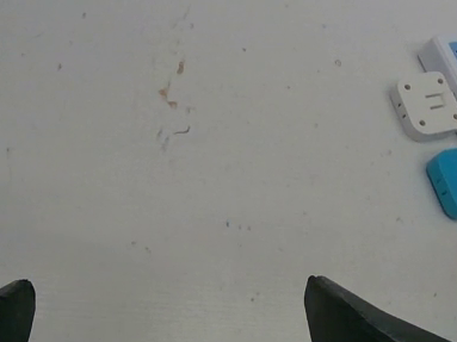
Query: Would the white plug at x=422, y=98 have to move leftward in the picture to reach its centre? Return JSON.
Result: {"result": "yes"}
Query: Dragging the white plug to the left in the image: toward the centre or away from the centre? Return JSON.
Result: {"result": "toward the centre"}
